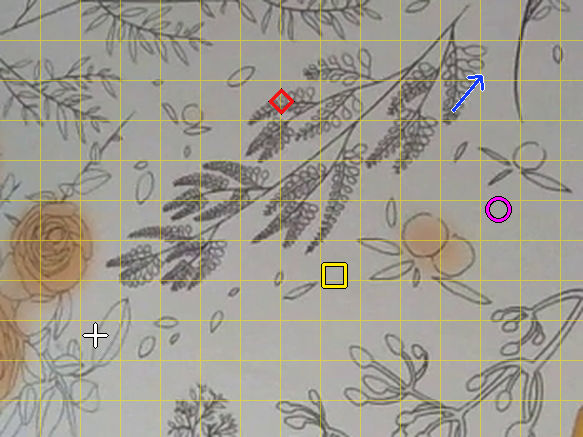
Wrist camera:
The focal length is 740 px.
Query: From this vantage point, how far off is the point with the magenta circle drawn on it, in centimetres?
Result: About 17.1 centimeters.
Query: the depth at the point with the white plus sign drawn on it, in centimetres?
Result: The depth is 20.2 centimeters.
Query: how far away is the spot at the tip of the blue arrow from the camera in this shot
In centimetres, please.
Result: Estimated at 17.2 centimeters.
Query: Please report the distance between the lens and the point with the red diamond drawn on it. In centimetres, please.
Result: It's 18.6 centimeters away.
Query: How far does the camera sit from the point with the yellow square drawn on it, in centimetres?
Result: Close to 18.2 centimeters.
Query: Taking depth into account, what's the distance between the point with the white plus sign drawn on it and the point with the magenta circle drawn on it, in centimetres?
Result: About 11.0 centimeters apart.
